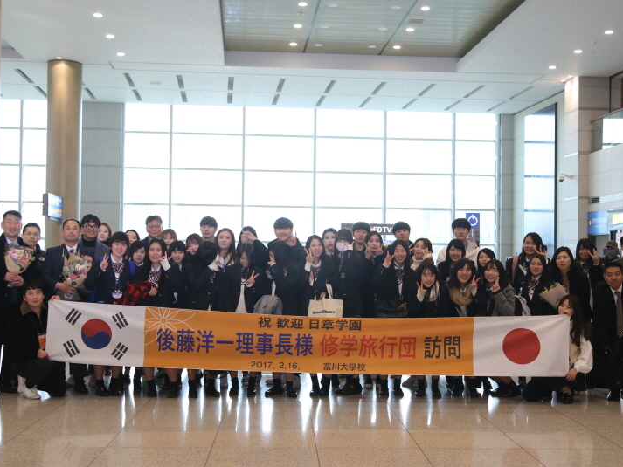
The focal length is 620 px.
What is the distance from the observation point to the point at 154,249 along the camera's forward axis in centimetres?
588

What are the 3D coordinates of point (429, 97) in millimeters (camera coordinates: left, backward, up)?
(-3707, -19440, 4281)

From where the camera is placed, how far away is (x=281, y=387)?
238 inches

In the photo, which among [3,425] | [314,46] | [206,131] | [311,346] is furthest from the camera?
[206,131]

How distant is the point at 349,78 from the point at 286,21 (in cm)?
359

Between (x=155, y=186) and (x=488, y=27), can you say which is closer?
(x=488, y=27)

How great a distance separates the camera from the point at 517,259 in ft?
21.6

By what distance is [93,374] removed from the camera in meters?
6.76

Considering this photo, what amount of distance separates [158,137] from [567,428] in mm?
18419

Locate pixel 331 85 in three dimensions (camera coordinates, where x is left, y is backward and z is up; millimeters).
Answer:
(-600, -18434, 4392)

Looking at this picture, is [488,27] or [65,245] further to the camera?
[488,27]

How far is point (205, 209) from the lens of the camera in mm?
21123

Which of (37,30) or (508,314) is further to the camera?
(37,30)

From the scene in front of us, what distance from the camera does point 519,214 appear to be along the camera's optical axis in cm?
2182

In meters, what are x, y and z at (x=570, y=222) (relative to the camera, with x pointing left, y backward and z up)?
(-7.61, -18.18, 0.33)

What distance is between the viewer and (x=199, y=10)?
1273 cm

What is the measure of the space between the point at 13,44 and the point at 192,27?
15.3 ft

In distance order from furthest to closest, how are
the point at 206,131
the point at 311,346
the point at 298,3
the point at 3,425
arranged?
the point at 206,131 > the point at 298,3 > the point at 311,346 > the point at 3,425

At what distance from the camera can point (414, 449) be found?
426 centimetres

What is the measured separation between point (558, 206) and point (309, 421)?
16.2m

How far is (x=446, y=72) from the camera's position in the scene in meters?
17.0

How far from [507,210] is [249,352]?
18378mm

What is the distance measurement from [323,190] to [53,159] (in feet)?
29.1
